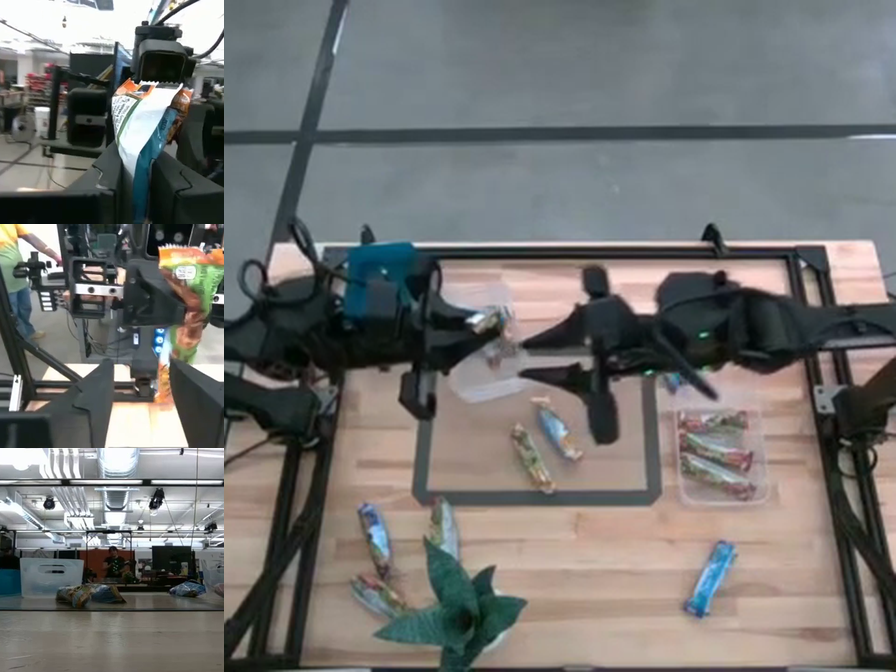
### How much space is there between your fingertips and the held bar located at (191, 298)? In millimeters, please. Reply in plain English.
About 55 mm.

